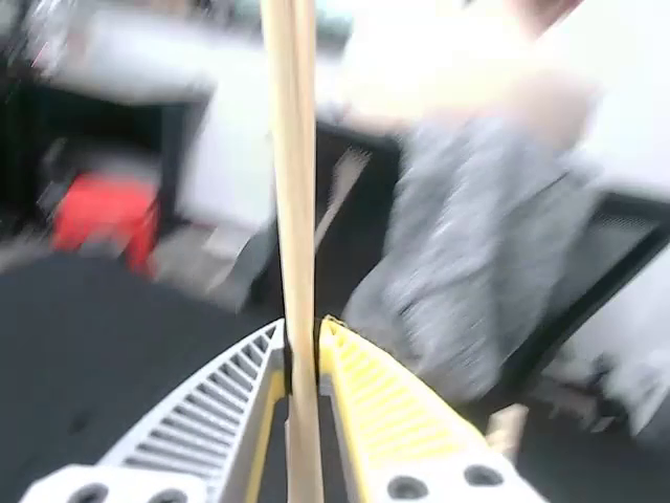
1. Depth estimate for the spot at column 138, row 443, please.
8.0 cm.
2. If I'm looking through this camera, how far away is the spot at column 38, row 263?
53.3 cm.
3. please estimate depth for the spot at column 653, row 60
131.4 cm.
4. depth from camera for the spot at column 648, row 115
134.6 cm.
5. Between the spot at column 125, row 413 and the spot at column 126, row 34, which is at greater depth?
The spot at column 126, row 34.
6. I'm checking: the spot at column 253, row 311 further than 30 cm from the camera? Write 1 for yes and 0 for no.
1
